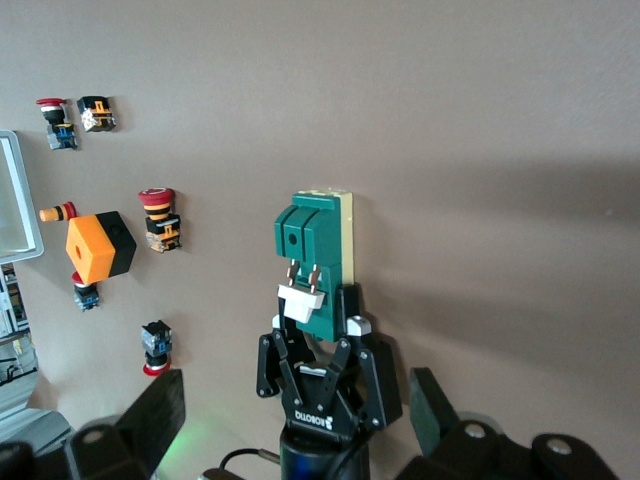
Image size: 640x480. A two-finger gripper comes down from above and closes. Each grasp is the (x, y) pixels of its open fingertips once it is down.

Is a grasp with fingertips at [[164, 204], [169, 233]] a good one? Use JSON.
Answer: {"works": false, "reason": "too_narrow"}

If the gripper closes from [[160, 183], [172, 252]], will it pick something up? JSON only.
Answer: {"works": true}

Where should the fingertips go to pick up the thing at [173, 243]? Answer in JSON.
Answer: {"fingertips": [[165, 184], [171, 252]]}

